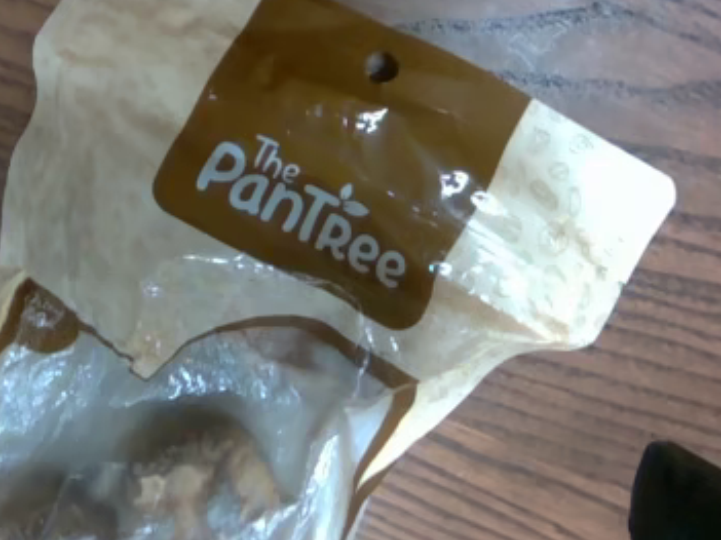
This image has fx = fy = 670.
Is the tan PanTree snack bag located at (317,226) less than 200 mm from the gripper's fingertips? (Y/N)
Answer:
Y
